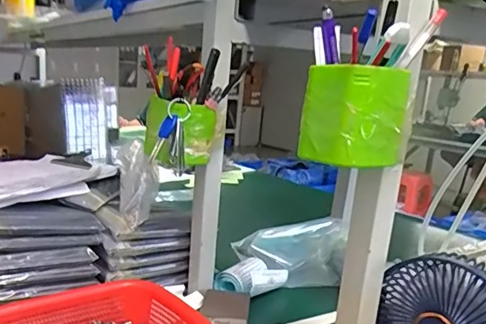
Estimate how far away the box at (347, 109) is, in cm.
42.5
